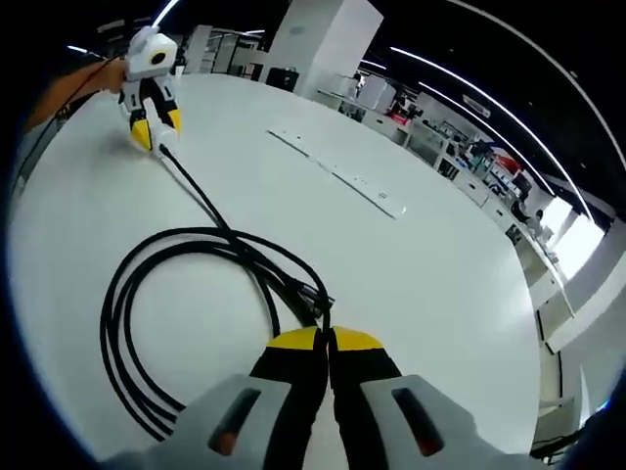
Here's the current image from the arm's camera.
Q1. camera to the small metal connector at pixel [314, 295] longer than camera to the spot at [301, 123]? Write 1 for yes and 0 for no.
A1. 0

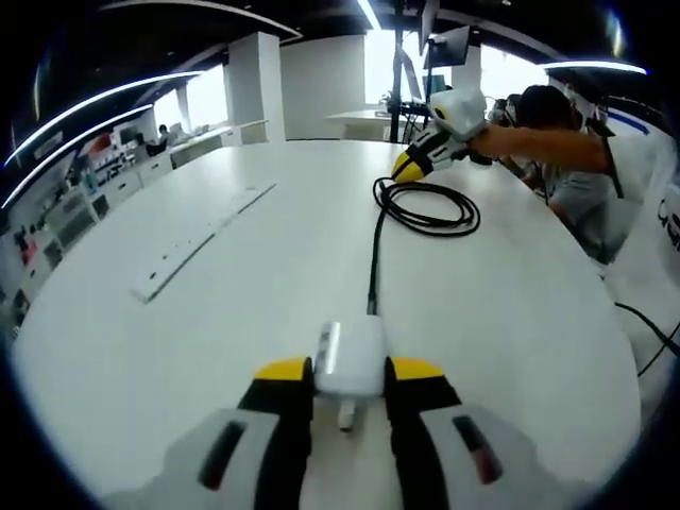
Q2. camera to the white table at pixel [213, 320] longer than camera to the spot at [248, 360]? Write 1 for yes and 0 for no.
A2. 1

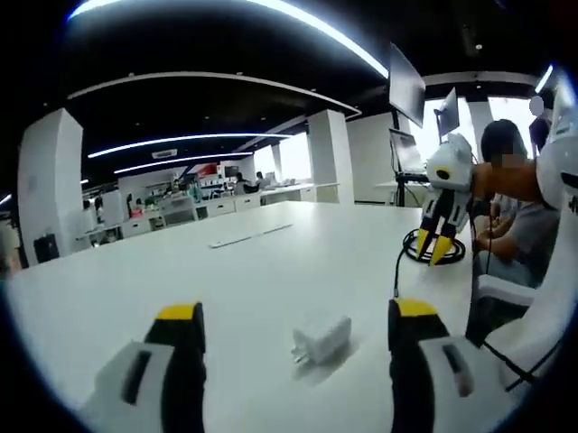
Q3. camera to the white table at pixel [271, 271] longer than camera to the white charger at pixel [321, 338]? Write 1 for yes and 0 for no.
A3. 1

